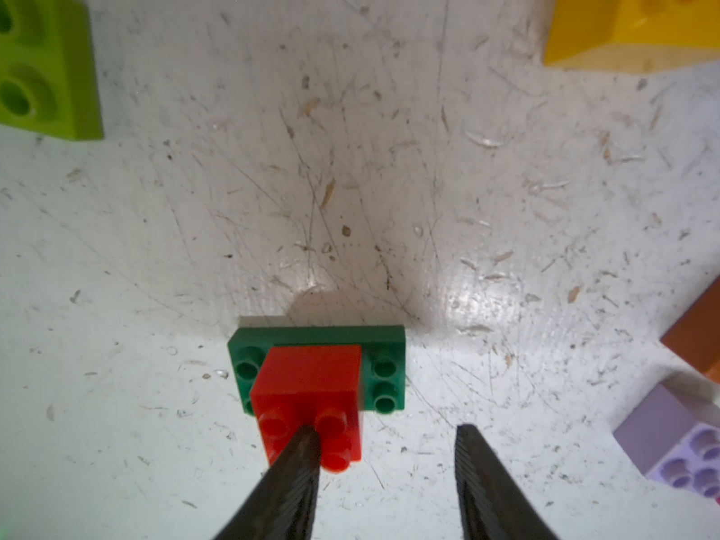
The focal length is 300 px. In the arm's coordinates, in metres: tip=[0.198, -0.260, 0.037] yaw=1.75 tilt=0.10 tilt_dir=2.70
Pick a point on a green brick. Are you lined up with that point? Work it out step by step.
Green brick: pixel (381, 340)
Going straight down, the gripper lands at: (385, 399)
Gap right in the picture ≈ -0.001 m
Gap up in the picture ≈ 0.022 m
Picture right, in the arm's axes = (cos(yaw), sin(yaw)) = (cos(1.75), sin(1.75)) = (-0.178, 0.984)
Picture up, in the arm's axes = (-sin(yaw), cos(yaw)) = (-0.984, -0.178)
Move = gap right × picture right + gap up × picture up = -0.001 × (-0.178, 0.984) + 0.022 × (-0.984, -0.178) = (-0.021, -0.005) m
Goal = tip + move = (0.198, -0.260) + (-0.021, -0.005) = (0.177, -0.265) m
Length of the move = √((-0.021)² + (-0.005)²) = 0.022 m
Lined up (within 0.02 m)? 0.022 ≥ 0.02, so no
